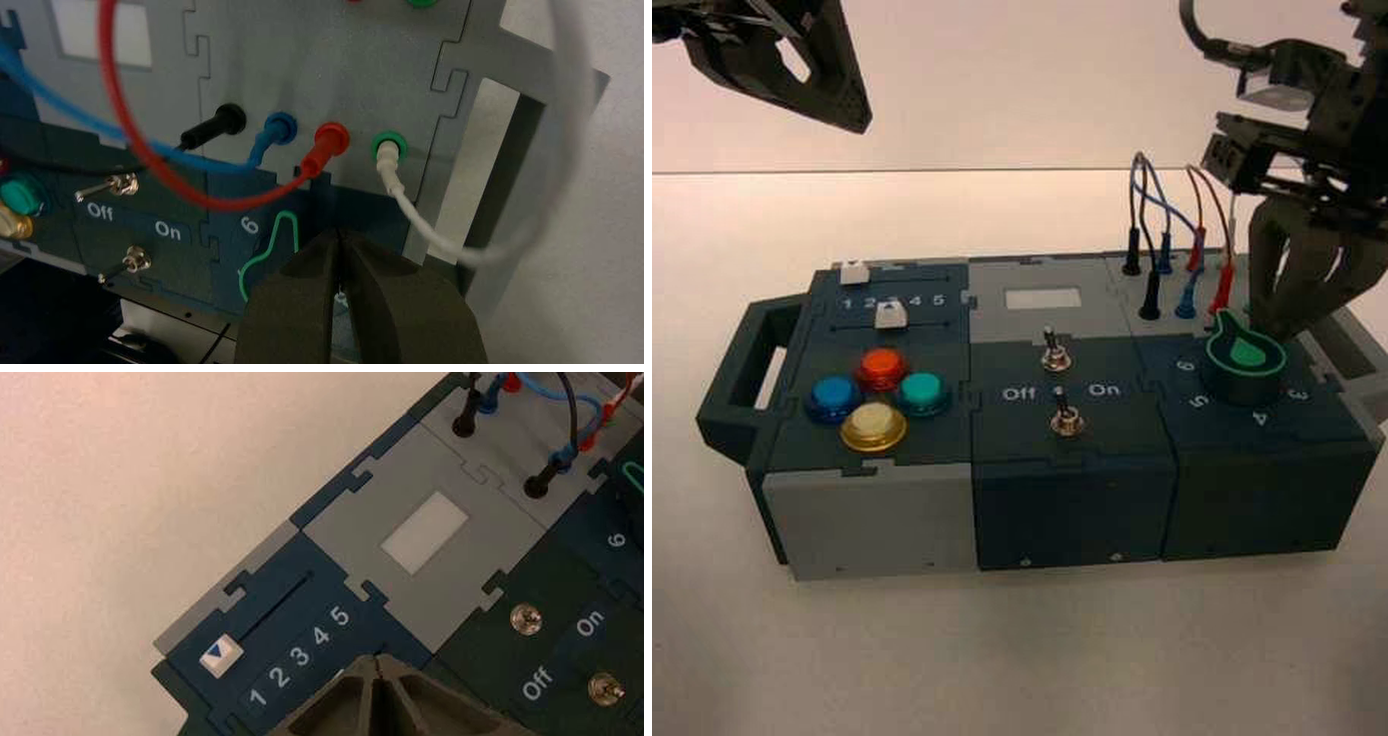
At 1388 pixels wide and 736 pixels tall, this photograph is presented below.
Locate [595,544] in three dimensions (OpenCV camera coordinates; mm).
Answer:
(158, -5, 296)

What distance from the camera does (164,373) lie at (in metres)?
0.439

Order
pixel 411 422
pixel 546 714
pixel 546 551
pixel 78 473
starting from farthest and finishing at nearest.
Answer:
pixel 78 473
pixel 411 422
pixel 546 551
pixel 546 714

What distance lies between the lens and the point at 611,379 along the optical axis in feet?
1.105

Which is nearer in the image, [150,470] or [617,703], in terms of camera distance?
[617,703]

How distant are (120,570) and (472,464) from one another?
0.830 ft

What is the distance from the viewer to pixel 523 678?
0.272 meters

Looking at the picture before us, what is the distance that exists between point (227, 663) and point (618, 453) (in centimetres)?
26.1

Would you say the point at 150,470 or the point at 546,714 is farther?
the point at 150,470

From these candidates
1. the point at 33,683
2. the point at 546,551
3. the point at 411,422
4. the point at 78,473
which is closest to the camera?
the point at 546,551

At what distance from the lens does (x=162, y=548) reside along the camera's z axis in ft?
1.279

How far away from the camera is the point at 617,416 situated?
0.324m

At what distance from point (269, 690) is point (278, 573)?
0.208ft

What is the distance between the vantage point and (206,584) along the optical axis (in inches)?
15.00

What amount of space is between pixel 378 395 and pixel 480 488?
15.9 centimetres

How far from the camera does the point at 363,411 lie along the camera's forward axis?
427mm

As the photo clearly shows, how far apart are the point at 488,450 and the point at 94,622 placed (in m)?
0.287

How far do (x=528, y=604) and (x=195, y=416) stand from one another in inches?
11.41

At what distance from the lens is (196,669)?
27.2cm

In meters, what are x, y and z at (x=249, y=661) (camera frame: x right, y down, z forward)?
(-0.037, 0.057, 0.274)

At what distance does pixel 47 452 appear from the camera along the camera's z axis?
416 millimetres

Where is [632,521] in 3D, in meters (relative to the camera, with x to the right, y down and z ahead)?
(0.181, -0.019, 0.299)

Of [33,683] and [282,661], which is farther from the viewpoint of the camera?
[33,683]
